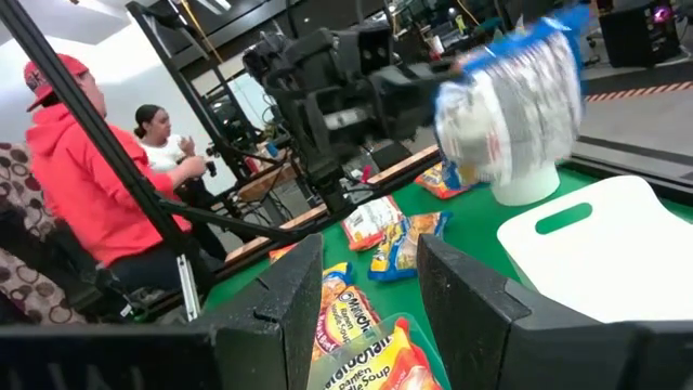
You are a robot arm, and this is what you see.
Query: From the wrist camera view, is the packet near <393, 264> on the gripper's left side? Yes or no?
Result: no
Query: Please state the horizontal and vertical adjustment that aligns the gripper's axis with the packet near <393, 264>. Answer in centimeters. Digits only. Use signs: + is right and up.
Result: 5.9, -21.5
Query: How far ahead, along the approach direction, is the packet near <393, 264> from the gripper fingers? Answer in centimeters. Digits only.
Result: 33.1
